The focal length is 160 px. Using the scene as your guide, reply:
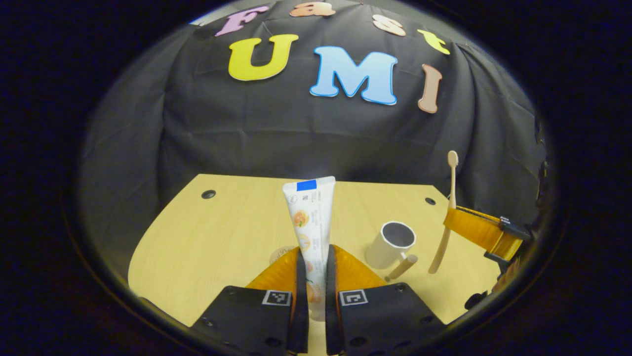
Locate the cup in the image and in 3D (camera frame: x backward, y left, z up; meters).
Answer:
(390, 244), at (-0.240, -0.135, -0.134)

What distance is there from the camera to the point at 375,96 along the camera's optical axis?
62.4cm

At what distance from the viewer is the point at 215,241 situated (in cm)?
29.8

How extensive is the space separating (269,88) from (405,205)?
0.832 m

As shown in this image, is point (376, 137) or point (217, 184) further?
point (376, 137)

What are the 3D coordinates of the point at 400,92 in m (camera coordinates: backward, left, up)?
(-0.596, -0.432, 0.515)

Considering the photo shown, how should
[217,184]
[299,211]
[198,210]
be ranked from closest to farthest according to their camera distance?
[299,211] → [198,210] → [217,184]

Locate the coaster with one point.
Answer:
(278, 254)

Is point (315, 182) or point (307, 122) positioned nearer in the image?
point (315, 182)

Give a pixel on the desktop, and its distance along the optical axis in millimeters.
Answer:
[222,232], 333 millimeters

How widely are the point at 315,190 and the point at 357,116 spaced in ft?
2.335

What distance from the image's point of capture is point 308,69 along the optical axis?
1.847 ft

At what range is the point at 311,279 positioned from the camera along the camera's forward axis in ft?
0.321

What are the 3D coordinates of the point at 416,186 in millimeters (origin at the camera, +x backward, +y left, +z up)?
(-703, -532, -35)

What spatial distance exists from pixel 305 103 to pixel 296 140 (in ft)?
0.693

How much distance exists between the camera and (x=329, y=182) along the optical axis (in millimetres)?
99

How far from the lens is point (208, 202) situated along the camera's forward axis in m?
0.441

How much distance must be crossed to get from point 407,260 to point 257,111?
2.697 feet

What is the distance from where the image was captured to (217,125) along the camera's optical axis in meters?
0.636

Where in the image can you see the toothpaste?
(310, 217)

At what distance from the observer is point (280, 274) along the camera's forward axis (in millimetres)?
87
